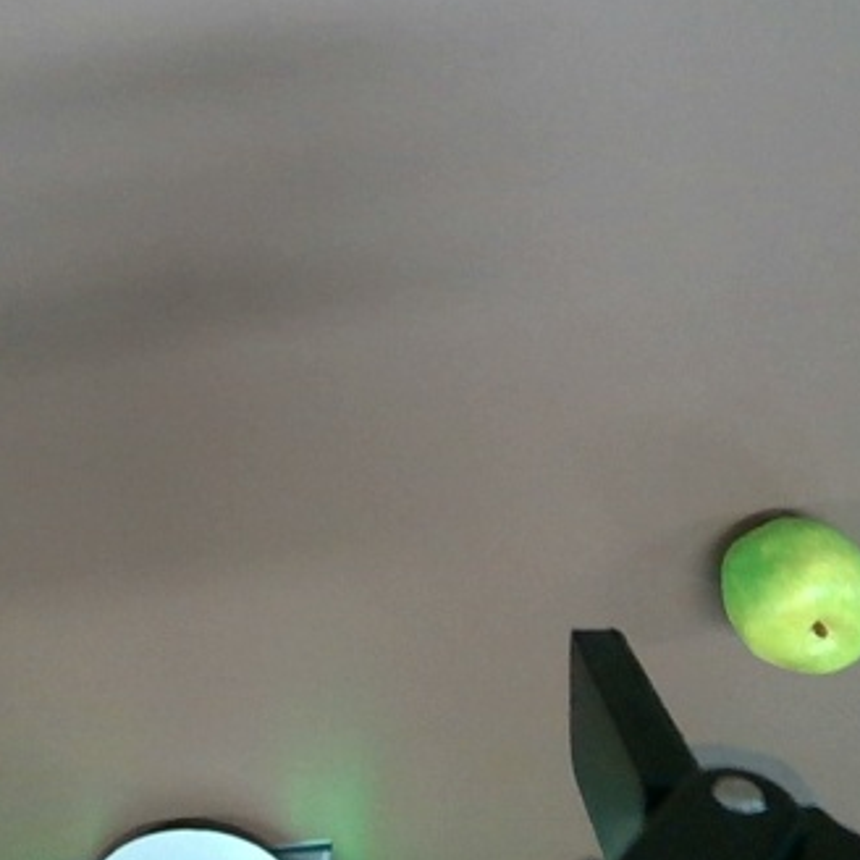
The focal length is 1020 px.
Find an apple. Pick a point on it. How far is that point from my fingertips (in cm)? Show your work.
Where the fingertips would meet: at (272, 651), depth ≈ 16.4 cm
Apple: at (803, 593), depth ≈ 53.5 cm
Ahead = object depth − fingertip depth = 53.5 − 16.4 = 37.1 cm
Right of the fingertips ≈ 25.7 cm
Down from the fingertips ≈ 10.6 cm
Straight-line distance = √(ahead² + right² + down²) = √(37.1² + 25.7² + 10.6²) = 46.4 cm
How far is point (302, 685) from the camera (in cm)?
63.3
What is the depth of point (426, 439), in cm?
57.2
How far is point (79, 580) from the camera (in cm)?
60.4
